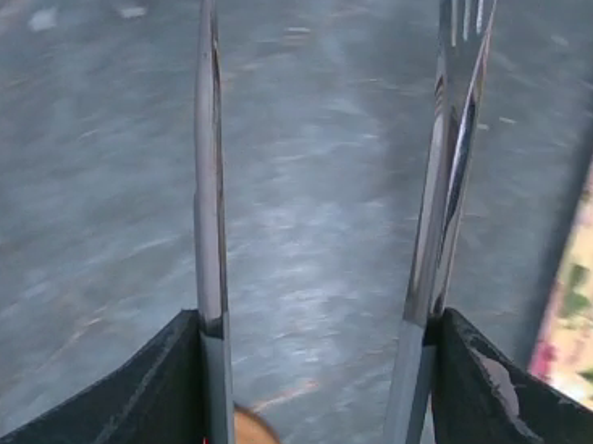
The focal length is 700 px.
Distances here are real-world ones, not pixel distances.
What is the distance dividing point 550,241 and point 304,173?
13.1 cm

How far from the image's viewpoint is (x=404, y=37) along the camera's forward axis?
13.58 inches

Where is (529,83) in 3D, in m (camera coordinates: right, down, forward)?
(0.115, -0.069, 0.341)

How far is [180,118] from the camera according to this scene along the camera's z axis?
36.7 cm

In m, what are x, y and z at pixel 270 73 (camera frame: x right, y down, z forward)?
(-0.013, -0.075, 0.357)

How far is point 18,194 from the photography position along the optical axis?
0.386m

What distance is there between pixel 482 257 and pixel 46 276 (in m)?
0.238

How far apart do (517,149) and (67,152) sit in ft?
0.772

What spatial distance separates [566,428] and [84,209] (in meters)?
0.335

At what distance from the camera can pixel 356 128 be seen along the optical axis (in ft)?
1.169

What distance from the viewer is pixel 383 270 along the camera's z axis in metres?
0.368

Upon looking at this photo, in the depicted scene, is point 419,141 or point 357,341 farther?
point 357,341

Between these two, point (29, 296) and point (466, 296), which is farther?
point (29, 296)

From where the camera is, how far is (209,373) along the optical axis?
13.2 cm

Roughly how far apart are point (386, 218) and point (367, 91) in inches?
2.60

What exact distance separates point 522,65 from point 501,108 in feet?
0.076

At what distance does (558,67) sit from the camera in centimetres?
33.8

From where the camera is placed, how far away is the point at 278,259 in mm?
374

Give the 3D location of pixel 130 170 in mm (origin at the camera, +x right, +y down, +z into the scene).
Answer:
(-88, -27, 376)

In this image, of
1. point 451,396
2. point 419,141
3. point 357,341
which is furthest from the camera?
point 357,341

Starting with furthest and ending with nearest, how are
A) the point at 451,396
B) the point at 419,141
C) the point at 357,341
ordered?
1. the point at 357,341
2. the point at 419,141
3. the point at 451,396

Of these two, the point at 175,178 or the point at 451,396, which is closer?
the point at 451,396

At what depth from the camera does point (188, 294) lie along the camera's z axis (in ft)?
1.261
